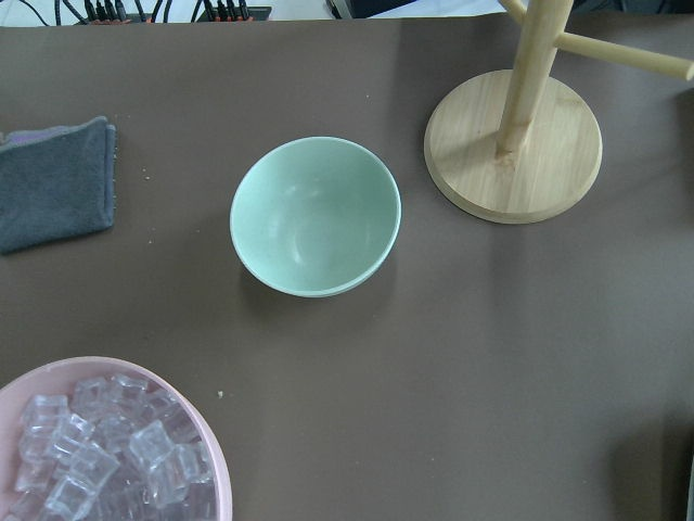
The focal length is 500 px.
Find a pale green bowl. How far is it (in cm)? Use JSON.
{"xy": [315, 219], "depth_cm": 43.6}
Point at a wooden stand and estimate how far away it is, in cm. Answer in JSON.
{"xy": [514, 141], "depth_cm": 41.9}
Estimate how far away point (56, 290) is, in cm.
46.0
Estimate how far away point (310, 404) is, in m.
0.395
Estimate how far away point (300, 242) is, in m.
0.431
